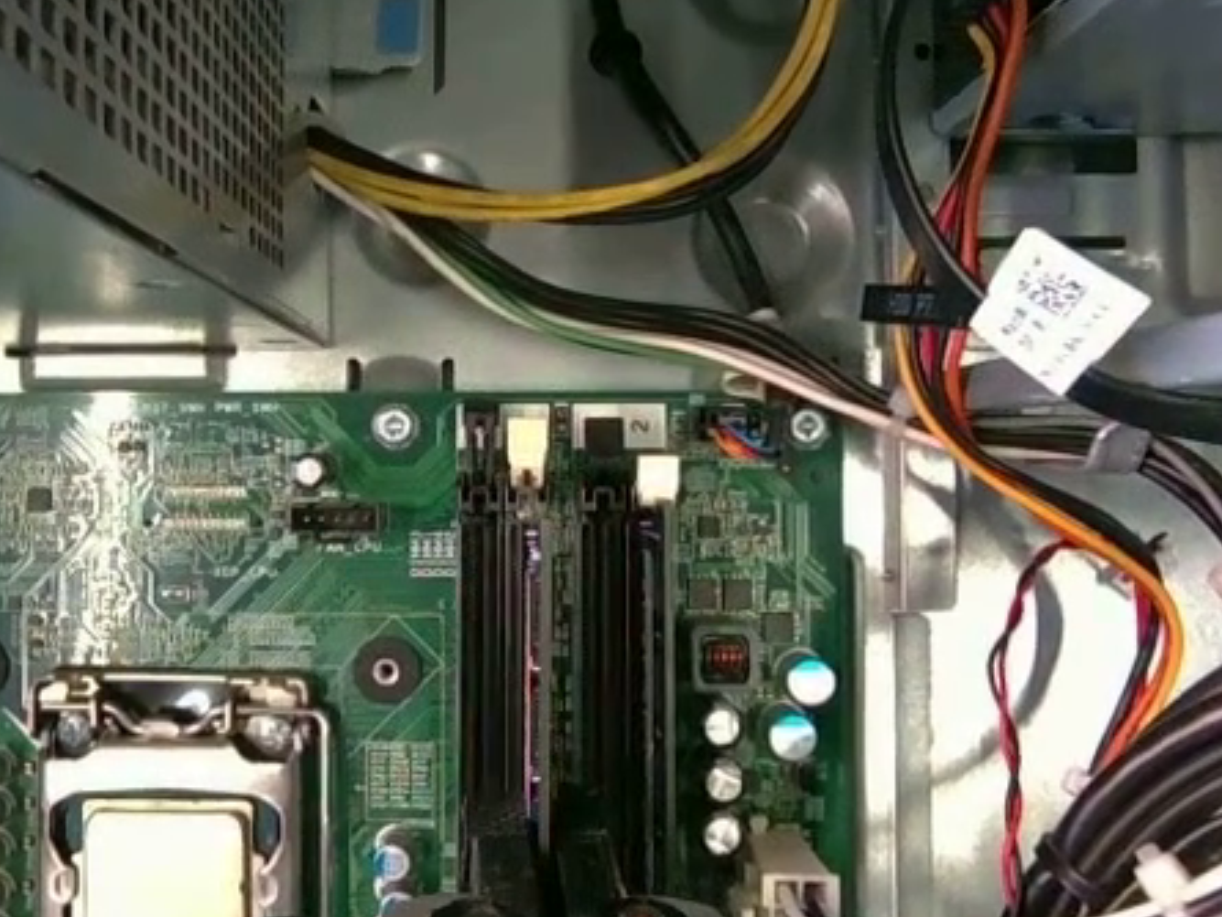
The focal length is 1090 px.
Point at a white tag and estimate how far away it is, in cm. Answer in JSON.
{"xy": [1055, 308], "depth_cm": 11.1}
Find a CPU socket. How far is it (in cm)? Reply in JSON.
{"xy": [182, 781], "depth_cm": 18.7}
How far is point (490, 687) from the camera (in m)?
0.185
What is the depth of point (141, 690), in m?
0.192
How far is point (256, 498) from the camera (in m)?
0.195
